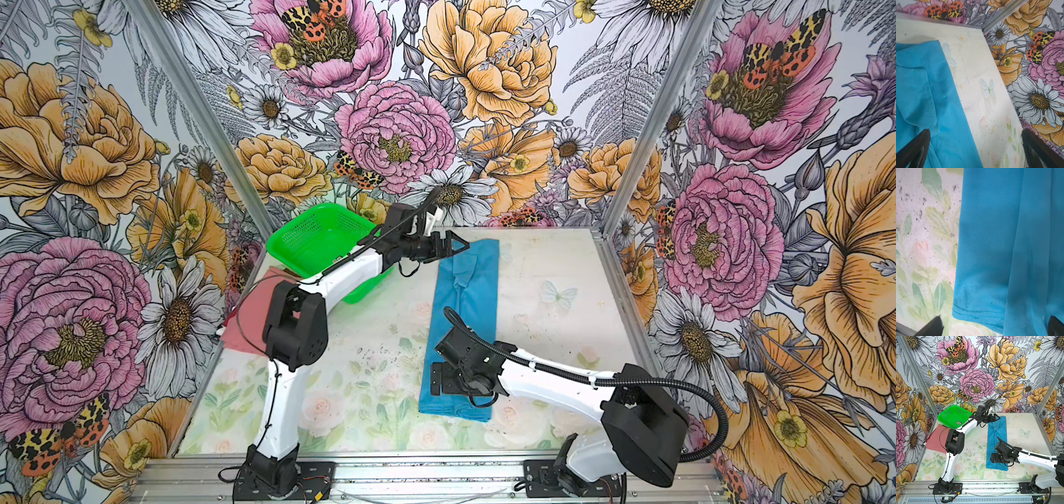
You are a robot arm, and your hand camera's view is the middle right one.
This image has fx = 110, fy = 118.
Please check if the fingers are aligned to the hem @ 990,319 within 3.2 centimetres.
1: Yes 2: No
2
